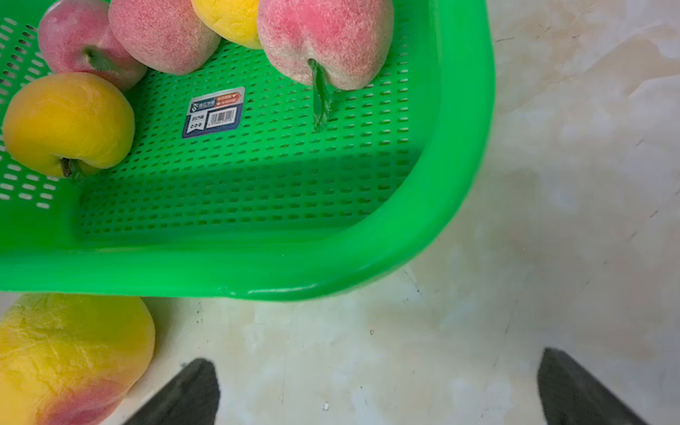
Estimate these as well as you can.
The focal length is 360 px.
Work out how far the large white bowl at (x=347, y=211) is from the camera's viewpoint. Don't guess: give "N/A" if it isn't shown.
N/A
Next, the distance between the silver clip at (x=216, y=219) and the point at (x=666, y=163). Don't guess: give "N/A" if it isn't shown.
N/A
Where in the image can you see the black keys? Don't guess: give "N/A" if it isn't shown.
N/A
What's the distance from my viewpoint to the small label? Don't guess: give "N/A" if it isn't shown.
28.8 cm
